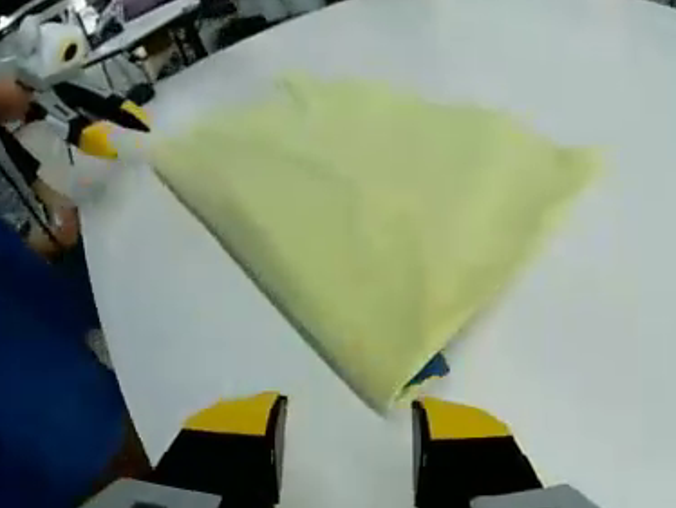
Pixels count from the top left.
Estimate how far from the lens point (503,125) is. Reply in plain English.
Approximately 27.8 cm.
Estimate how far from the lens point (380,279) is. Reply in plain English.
Approximately 20.4 cm.
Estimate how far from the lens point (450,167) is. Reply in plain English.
Approximately 25.7 cm.
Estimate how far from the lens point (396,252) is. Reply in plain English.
Approximately 21.4 cm.
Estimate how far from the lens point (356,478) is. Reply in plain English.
Approximately 13.6 cm.
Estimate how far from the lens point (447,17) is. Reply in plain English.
Approximately 56.0 cm.
